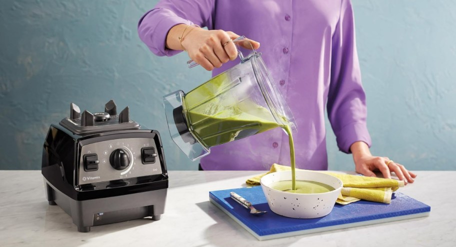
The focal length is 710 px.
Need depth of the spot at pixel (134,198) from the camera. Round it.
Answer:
That's 1.3 m.
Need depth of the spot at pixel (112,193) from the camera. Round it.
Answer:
That's 1.3 m.
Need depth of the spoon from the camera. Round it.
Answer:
That's 1.4 m.
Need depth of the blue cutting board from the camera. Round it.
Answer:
That's 1.3 m.
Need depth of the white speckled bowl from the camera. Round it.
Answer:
That's 1.3 m.
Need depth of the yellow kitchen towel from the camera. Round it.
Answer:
That's 1.5 m.
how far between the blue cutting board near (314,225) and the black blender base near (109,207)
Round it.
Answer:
Approximately 0.4 m.
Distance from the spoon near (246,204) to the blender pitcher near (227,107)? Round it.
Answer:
My estimate is 0.2 m.
